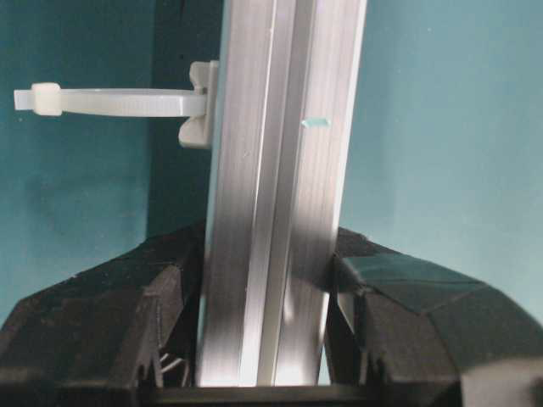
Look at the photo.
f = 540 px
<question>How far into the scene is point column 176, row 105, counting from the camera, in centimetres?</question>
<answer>About 12.8 centimetres.</answer>
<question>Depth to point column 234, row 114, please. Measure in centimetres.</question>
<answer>Estimated at 11.5 centimetres.</answer>
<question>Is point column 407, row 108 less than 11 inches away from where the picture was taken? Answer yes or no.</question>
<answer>Yes.</answer>
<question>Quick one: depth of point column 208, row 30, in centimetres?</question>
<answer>The camera is 14.9 centimetres from point column 208, row 30.</answer>
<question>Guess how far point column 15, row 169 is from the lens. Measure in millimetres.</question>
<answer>Roughly 152 millimetres.</answer>
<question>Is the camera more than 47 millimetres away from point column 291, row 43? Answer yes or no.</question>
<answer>Yes.</answer>
